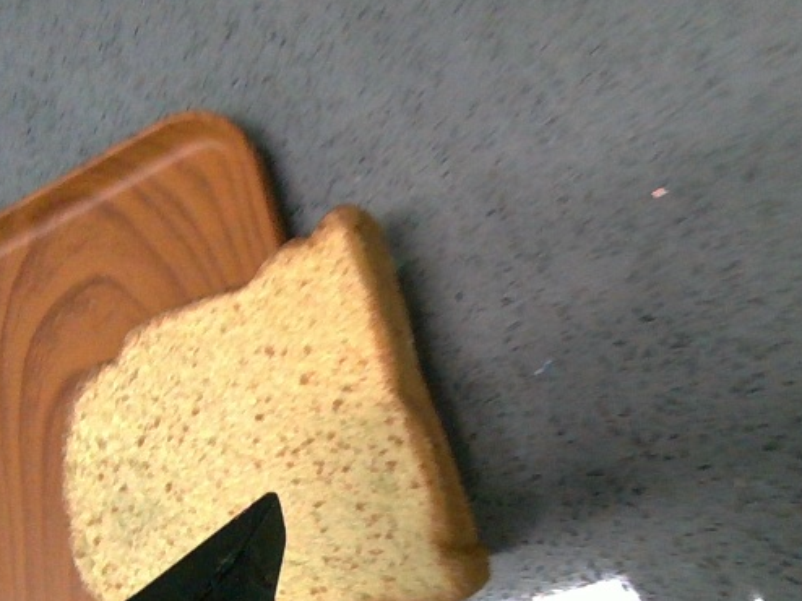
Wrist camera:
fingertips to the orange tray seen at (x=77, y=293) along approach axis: 15.3 centimetres
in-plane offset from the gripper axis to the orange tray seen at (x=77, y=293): Left 16.6 centimetres / down 3.0 centimetres
